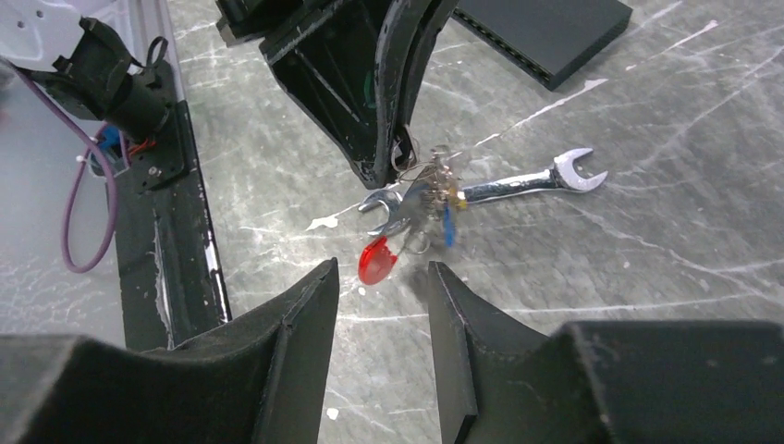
### If the left and right halves of the photo were swapped, would the wrench near <559, 178> end up in the right half?
no

### If a tag for the gripper must sit beside it facing the wrench near <559, 178>, should it go on the gripper's right or left side?
right

